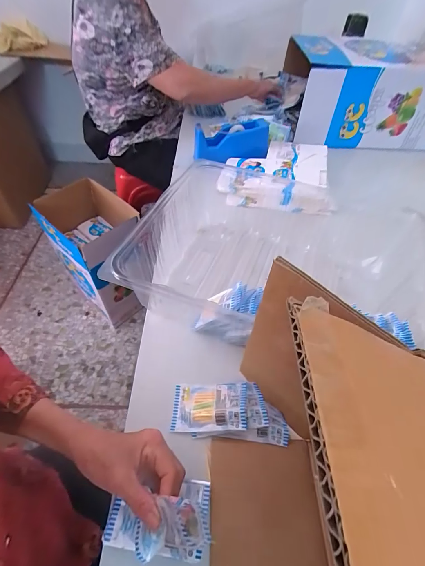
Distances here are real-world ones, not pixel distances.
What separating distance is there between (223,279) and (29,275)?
3.972 feet

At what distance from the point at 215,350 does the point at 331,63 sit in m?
0.735

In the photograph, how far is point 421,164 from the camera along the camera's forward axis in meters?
0.860

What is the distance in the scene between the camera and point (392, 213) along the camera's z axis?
54.1cm

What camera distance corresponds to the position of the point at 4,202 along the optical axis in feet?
4.675

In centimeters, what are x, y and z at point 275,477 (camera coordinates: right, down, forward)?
(7.9, 24.7, 37.1)

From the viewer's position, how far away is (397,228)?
1.767 ft

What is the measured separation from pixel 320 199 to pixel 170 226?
37.1 centimetres

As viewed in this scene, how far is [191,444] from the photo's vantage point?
0.396 metres

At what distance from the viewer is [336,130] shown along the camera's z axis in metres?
0.903

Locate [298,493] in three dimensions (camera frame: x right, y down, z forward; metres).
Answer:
(0.105, 0.256, 0.357)

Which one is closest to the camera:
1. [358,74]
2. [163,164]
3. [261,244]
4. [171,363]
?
[171,363]

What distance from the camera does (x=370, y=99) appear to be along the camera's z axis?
0.832 m

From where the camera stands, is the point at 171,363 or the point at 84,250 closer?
the point at 171,363

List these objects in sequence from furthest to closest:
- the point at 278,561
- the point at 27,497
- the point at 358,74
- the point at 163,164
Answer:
the point at 163,164 > the point at 358,74 > the point at 27,497 > the point at 278,561

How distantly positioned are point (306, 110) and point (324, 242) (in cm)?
50.1

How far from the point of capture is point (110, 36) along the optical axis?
0.750 metres

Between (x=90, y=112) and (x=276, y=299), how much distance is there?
3.291 ft

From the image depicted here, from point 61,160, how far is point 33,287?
102.9cm

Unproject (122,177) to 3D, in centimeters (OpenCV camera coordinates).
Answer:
(-35.9, -42.1, 117.4)

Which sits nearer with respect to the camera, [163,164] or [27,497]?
[27,497]

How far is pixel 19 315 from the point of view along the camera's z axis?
4.114 ft

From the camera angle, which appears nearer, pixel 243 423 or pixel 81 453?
pixel 81 453
